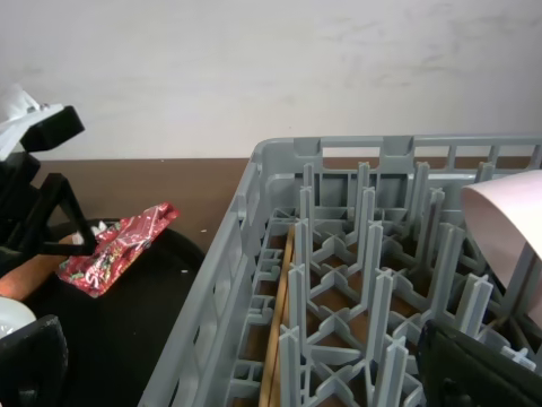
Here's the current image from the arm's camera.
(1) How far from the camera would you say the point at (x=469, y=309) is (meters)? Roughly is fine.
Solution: about 0.23 m
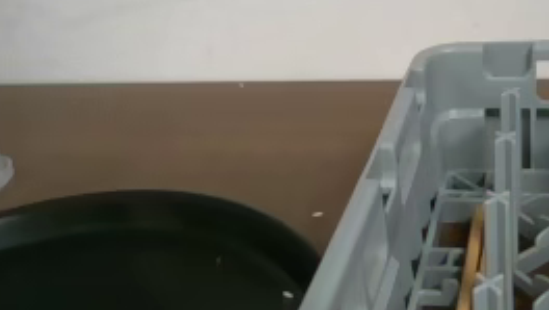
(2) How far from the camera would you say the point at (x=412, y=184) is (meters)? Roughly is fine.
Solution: about 0.34 m
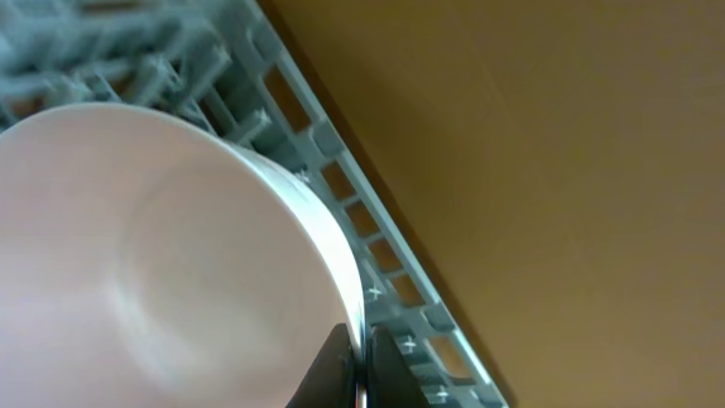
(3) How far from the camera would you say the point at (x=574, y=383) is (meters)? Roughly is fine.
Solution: about 0.53 m
